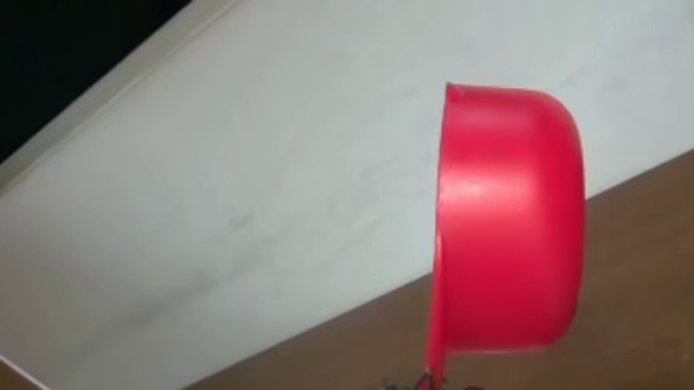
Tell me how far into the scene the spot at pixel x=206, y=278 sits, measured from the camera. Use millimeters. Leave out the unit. 882
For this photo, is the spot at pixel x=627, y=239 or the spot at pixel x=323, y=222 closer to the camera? spot at pixel x=627, y=239
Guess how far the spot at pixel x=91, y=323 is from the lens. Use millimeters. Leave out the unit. 991
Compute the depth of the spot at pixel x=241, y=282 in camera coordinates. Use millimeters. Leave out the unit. 869
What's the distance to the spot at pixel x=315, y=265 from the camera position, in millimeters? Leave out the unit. 821
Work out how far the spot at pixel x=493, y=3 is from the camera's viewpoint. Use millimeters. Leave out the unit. 586
